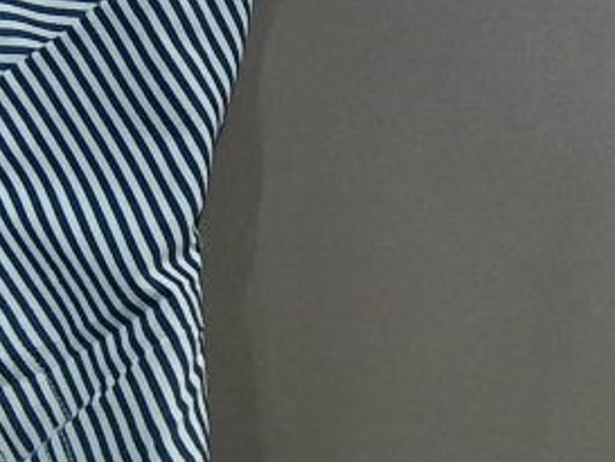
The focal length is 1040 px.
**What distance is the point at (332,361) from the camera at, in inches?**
14.2

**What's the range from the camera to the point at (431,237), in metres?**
0.364

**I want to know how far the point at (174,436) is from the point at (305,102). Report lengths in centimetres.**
12.7

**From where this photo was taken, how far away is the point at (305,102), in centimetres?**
37.8

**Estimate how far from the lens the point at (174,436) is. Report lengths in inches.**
13.3

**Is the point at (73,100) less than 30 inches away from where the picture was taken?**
yes

